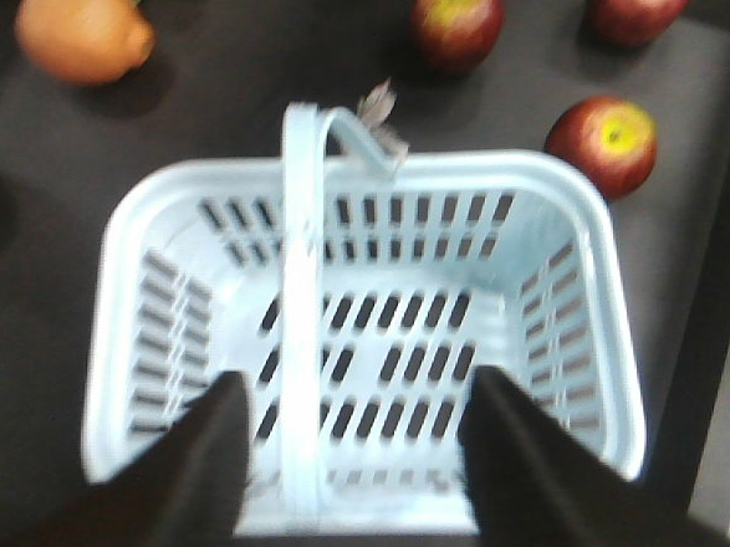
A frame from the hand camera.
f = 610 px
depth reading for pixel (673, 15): 19.5 inches
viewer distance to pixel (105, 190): 20.5 inches
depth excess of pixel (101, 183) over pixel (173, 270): 5.2 inches
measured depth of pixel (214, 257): 17.1 inches
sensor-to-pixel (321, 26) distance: 22.3 inches
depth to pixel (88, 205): 20.3 inches
